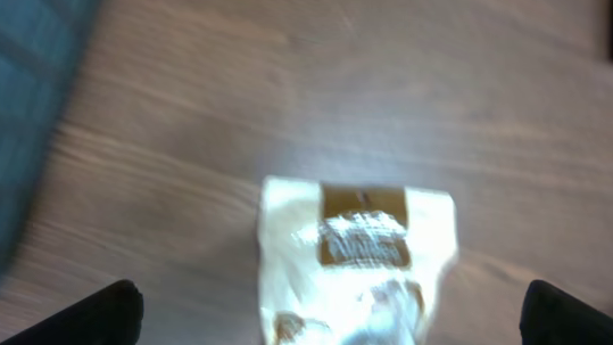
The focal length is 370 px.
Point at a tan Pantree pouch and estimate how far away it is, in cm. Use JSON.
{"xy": [358, 241], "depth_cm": 29.1}
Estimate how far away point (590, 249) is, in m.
0.331
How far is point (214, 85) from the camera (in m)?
0.290
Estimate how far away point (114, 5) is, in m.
0.282
